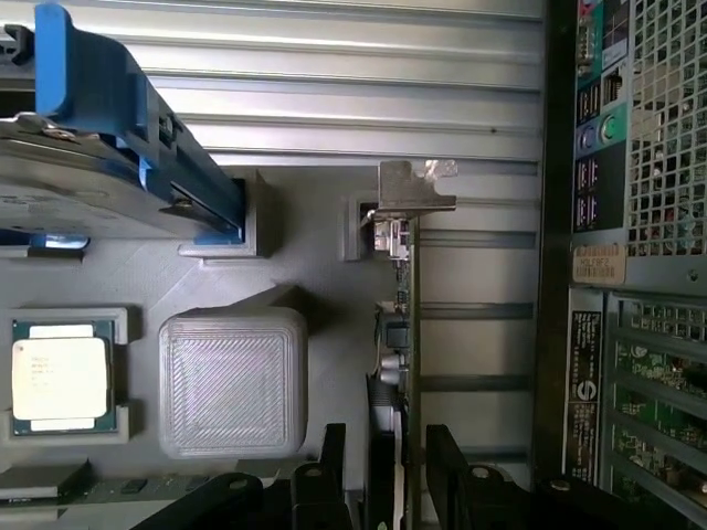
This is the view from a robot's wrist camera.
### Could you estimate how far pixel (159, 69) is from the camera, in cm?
~22.6 cm.

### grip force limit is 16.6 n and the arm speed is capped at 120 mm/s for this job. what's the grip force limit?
16.6 n

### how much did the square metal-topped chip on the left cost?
can't tell from the photo

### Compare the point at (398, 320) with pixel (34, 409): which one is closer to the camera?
The point at (398, 320).

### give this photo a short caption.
robot gripper among computer parts

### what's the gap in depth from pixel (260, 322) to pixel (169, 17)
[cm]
~14.1 cm.

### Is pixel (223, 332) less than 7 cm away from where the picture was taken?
No.

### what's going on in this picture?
a gripper's black fingers are around an upright circuit board, with a chip, a blue-framed part and a clear plastic cover on the grey surface to the left and computer hardware on the right.

